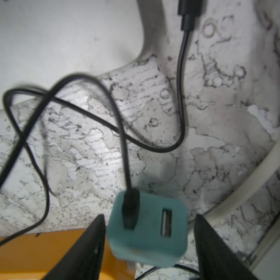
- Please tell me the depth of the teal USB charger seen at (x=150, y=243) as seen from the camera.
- about 0.085 m
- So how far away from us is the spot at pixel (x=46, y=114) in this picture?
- about 0.096 m
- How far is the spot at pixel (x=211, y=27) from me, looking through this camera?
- about 0.064 m
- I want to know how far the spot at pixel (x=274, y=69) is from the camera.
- about 0.066 m
